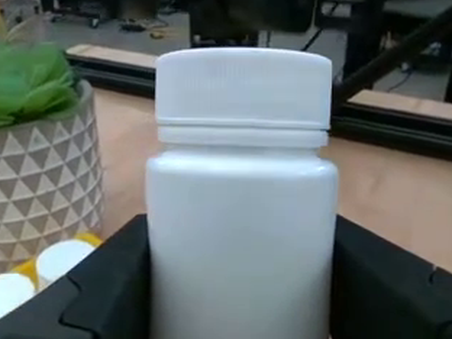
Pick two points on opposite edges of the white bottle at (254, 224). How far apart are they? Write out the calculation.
True span ≈ 3.4 cm
Edge pixels: (148, 224), (335, 224)
Apparent span = 335 − 148 = 187 px
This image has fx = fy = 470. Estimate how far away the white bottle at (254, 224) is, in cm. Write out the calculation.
Depth = focal length × true span ÷ apparent span = 470 × 3.4 ÷ 187 = 8.5 cm
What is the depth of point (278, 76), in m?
0.081
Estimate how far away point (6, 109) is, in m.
0.305
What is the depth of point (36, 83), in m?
0.326
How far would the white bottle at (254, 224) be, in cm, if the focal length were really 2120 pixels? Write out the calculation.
Depth = focal length × true span ÷ apparent span = 2120 × 3.4 ÷ 187 = 38.5 cm
